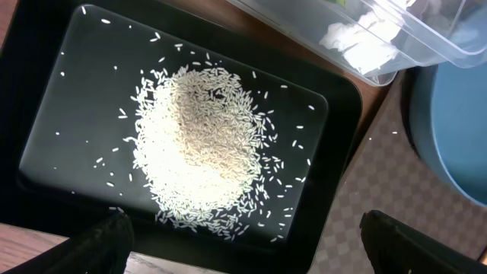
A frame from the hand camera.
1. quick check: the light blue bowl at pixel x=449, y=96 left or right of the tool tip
Right
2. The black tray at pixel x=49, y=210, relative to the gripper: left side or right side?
Left
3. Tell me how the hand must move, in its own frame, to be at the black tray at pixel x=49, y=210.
Left: 6.3 inches; down: 2.8 inches; forward: 3.3 inches
